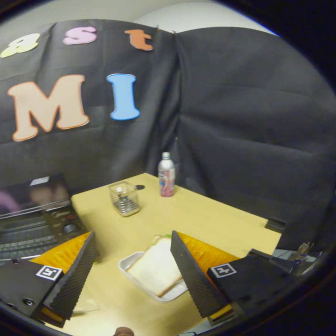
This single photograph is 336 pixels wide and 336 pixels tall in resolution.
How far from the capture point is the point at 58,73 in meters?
0.43

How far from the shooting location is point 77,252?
83 millimetres

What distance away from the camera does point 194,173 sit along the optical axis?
107.1cm

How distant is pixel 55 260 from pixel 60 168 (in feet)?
2.16

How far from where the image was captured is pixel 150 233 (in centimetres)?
37.8

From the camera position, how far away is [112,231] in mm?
376

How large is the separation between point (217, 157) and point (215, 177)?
0.14 meters

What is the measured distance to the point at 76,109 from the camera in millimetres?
562

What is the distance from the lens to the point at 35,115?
428 millimetres

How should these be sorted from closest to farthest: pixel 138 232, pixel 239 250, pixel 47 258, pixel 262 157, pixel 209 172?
1. pixel 47 258
2. pixel 239 250
3. pixel 138 232
4. pixel 262 157
5. pixel 209 172

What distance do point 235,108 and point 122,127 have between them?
0.62 meters

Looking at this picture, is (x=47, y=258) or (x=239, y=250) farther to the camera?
(x=239, y=250)

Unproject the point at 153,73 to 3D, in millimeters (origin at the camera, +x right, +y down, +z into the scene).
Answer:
(-53, -685, 785)

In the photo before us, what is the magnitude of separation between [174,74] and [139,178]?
0.83 meters

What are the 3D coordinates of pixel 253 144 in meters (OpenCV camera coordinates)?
(0.456, -0.144, 0.705)

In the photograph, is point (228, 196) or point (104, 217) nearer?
point (104, 217)

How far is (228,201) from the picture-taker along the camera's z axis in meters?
0.91
